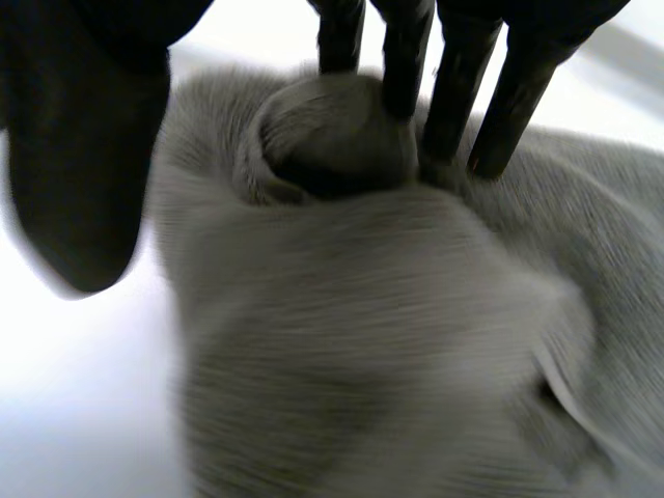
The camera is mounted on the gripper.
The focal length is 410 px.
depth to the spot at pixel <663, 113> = 0.453 m
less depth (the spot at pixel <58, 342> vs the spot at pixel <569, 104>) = the spot at pixel <58, 342>
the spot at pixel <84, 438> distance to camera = 0.296 m
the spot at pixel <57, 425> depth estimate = 0.297 m
